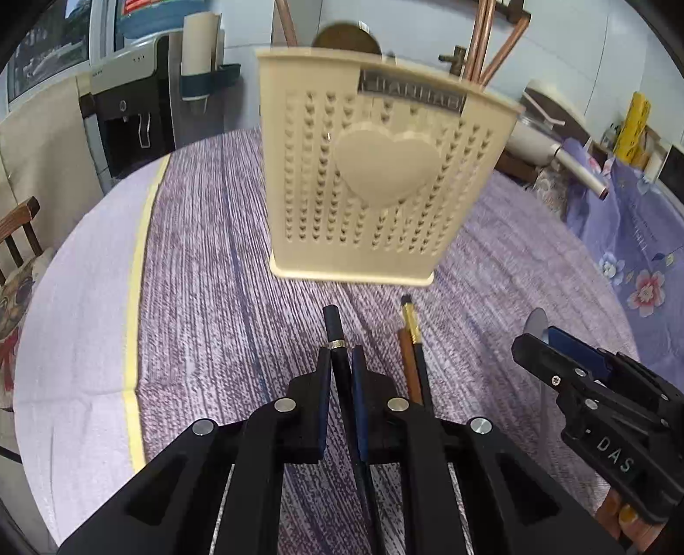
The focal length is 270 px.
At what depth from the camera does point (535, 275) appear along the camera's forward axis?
24.7cm

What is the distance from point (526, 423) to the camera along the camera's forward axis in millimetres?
138

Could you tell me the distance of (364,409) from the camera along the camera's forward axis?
7.3 centimetres

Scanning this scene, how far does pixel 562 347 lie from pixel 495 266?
131 millimetres

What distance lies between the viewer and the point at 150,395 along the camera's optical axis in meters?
0.121

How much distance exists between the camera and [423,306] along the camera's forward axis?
19.7cm

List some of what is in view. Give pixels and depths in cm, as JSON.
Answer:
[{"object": "black chopstick", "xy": [333, 328], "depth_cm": 13.0}, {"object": "cream holder", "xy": [378, 184], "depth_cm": 14.0}]

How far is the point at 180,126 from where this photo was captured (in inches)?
20.33

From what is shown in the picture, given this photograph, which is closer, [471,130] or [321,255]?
[471,130]

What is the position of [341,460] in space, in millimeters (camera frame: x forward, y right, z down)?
(120, 0, 98)

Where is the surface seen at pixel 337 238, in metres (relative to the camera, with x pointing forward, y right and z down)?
(0.174, -0.003, -0.026)

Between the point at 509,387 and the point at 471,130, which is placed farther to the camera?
the point at 509,387

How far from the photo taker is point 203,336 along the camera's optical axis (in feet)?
0.514

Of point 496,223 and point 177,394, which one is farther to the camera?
point 496,223

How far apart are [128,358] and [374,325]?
17.6 cm

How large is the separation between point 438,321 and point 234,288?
15.3 cm

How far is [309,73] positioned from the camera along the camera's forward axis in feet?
0.302

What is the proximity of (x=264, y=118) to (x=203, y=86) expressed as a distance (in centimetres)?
58.0
